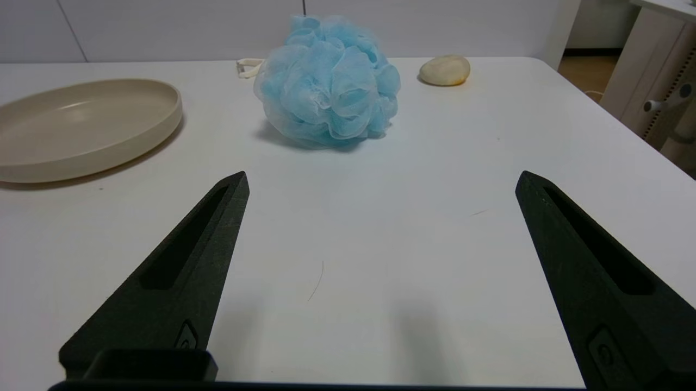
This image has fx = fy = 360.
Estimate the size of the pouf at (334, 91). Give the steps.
Actual size ~ 13.8 cm
Endpoints: (283, 45), (382, 135)
Size in the image = sqrt((382 - 283)**2 + (135 - 45)**2) = 134 px
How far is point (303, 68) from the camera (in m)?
0.319
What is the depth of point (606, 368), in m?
0.077
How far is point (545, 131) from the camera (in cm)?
39.8
